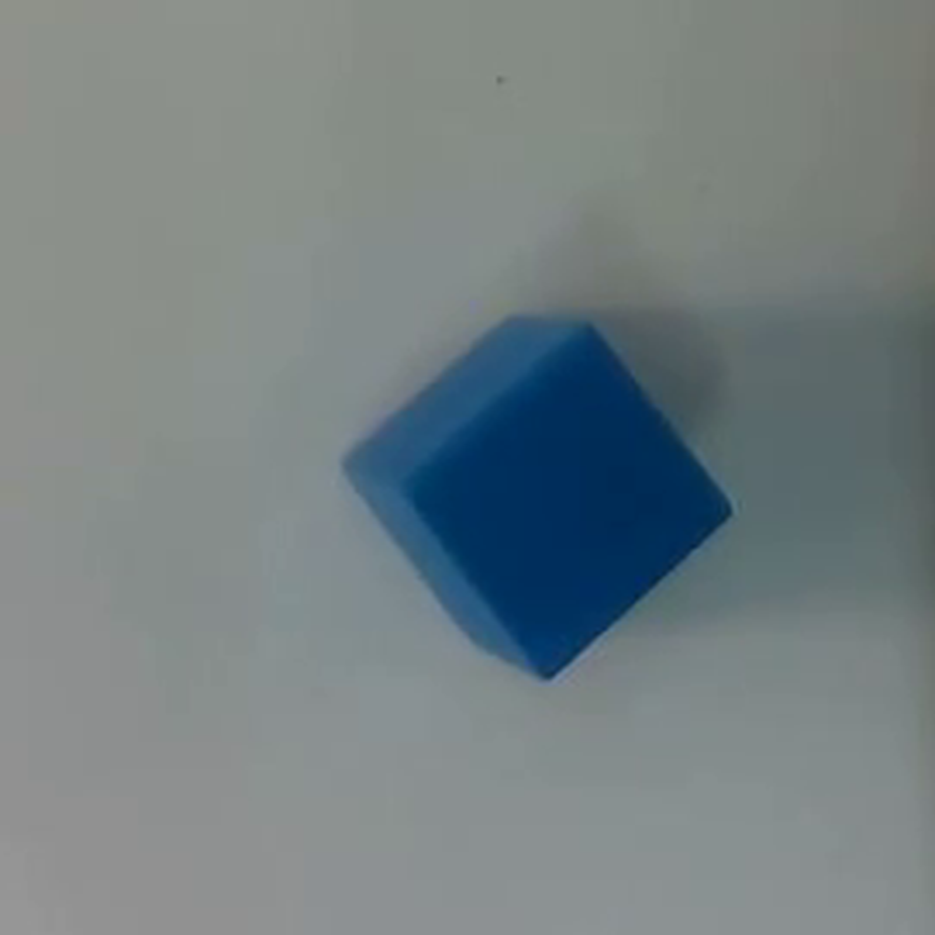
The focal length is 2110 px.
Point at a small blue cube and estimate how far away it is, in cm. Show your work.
Pixel: (543, 498)
Endpoints: (443, 373), (633, 606)
Apparent size = sqrt((633 - 443)^2 + (606 - 373)^2) = 301 px
True size: about 3.7 cm
Depth = focal length * true size / apparent size = 2110 * 3.7 / 301 = 25.9 cm
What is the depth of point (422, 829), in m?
0.27
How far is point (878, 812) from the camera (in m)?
0.29
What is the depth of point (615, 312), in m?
0.27
